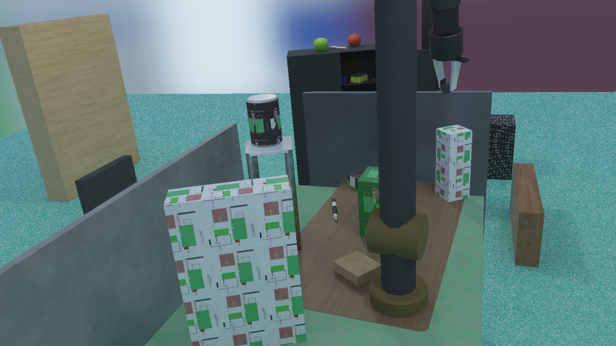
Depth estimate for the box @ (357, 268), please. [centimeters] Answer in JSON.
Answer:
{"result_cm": 107.5}
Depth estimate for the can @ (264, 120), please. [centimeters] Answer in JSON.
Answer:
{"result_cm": 111.2}
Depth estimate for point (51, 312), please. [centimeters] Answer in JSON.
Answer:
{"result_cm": 92.6}
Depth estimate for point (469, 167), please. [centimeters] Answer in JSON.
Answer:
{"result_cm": 137.5}
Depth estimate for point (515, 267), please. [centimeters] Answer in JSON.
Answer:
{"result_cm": 225.6}
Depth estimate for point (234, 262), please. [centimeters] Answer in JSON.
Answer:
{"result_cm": 82.7}
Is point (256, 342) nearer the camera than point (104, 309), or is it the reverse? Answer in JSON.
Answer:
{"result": "point (256, 342)"}
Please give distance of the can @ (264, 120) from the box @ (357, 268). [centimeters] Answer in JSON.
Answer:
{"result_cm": 38.7}
